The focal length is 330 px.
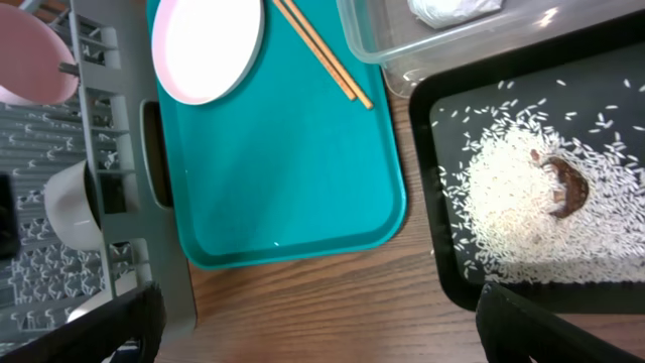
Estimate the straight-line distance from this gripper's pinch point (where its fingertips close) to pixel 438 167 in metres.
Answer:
0.23

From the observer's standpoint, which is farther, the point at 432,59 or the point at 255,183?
the point at 255,183

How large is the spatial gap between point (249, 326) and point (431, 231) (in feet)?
0.84

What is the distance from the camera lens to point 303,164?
0.36m

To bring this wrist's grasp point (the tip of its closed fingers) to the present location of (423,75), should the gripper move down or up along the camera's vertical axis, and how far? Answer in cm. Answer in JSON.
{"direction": "up", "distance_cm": 12.2}

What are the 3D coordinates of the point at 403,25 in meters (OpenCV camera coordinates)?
(0.078, -0.144, 0.304)

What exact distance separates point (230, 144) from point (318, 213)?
14.8 cm

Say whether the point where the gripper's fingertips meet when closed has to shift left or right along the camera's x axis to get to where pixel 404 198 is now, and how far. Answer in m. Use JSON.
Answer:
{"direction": "right", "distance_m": 0.078}

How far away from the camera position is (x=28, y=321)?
21.09 inches

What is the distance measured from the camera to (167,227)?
435 mm

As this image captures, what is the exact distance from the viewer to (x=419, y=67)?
0.840ft

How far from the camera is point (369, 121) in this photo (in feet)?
1.06

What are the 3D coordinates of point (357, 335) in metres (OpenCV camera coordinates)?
(0.039, 0.159, 0.335)

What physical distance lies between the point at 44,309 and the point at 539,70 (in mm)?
739

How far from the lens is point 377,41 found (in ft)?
1.01

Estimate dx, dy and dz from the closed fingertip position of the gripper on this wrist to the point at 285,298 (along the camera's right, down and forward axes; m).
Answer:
(-0.039, 0.102, 0.282)

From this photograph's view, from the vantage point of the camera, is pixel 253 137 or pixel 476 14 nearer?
pixel 476 14

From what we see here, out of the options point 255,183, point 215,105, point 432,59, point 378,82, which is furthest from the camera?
point 215,105

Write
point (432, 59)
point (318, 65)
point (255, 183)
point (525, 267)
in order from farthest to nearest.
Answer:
point (255, 183), point (318, 65), point (525, 267), point (432, 59)

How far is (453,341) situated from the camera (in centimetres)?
29.2

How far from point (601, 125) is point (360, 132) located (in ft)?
0.62

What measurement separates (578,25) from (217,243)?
413 mm

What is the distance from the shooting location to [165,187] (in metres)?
0.45

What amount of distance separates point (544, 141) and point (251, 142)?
0.962ft

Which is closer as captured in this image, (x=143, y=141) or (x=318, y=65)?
(x=318, y=65)

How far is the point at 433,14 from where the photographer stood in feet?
0.89

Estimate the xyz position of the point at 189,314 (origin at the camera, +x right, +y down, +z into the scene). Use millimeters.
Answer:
(-173, 179, 434)
